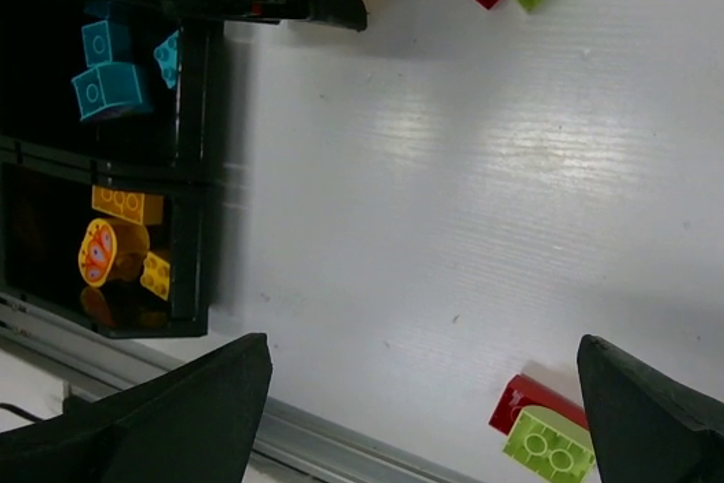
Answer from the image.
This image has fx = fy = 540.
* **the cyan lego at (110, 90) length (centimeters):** 5.5
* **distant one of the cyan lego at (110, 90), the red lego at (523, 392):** cyan lego
